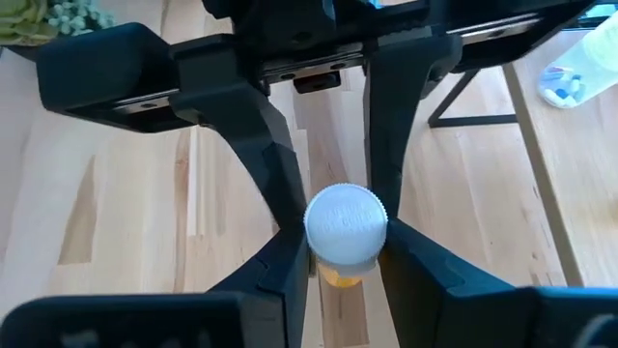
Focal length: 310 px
What's the 3D distance point 489,234 to point 399,315 in m? Answer: 0.305 metres or so.
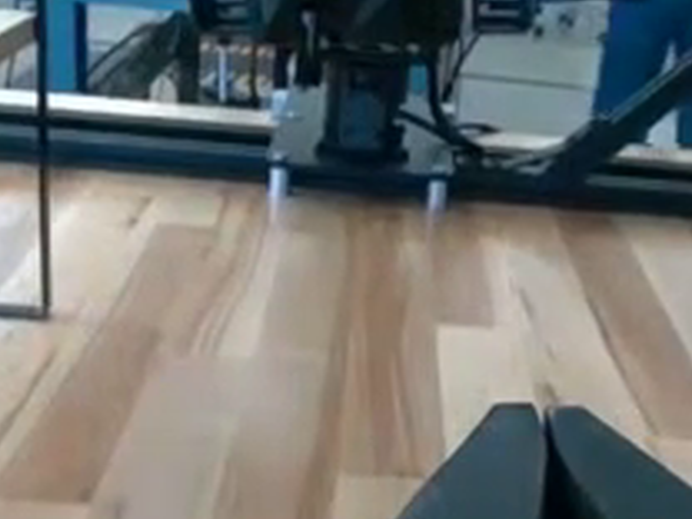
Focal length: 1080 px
What's the 3D distance point 607,297 to point 377,311 in m? Answer: 0.139 metres or so.
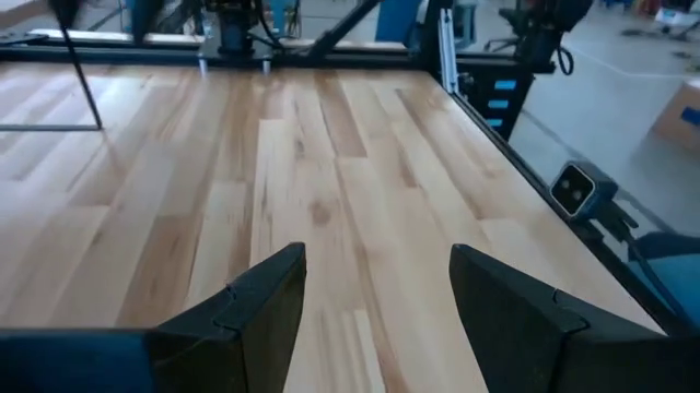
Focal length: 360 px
What's the 3D distance point 418,368 to point 663,140 in m? Answer: 3.235 metres or so.
